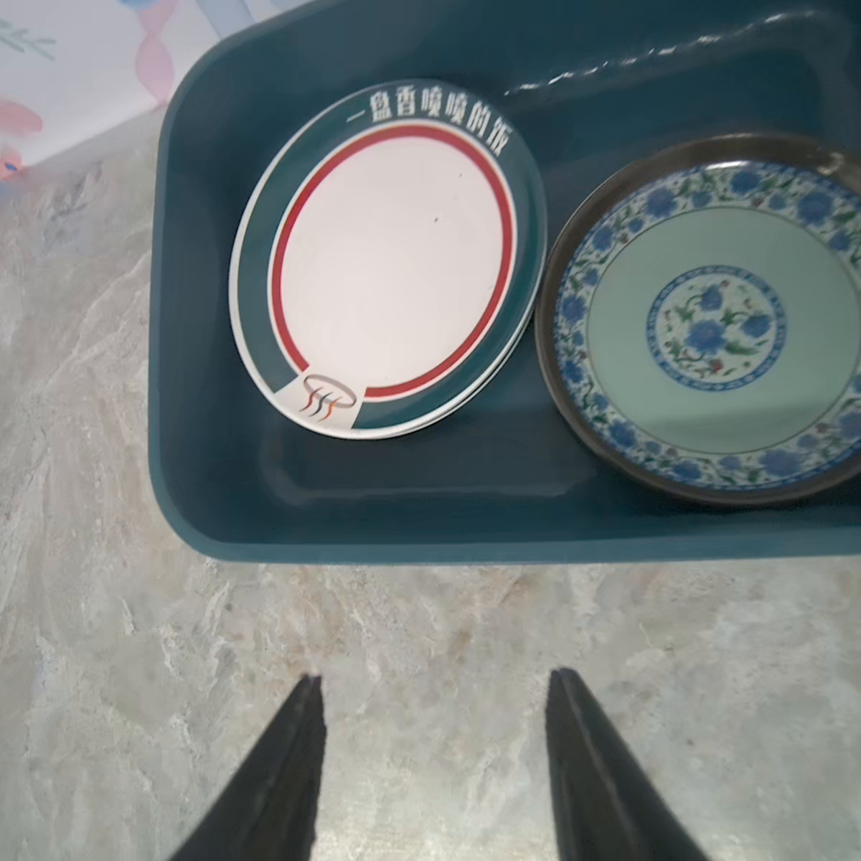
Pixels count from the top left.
**Question:** For alignment with the blue-green patterned plate near (738, 319), how should the TCP move across and up or down in its own frame in cm? Reply in plain English.
**Answer:** Jog 13.6 cm to the right and 3.4 cm up.

**Question:** From this vantage point, how far off is the teal-rimmed plate near (390, 261) in cm? Reply in plain English.
**Answer:** It's about 26.0 cm away.

**Question:** How far do I need to slide sideways to line up with the teal-rimmed plate near (390, 261) in cm? Reply in plain English.
**Answer:** 2.3 cm to the left, approximately.

**Question:** How much reach is still needed along the approach axis to get level with the blue-green patterned plate near (738, 319) in cm? Reply in plain English.
**Answer:** About 15.1 cm, forward only.

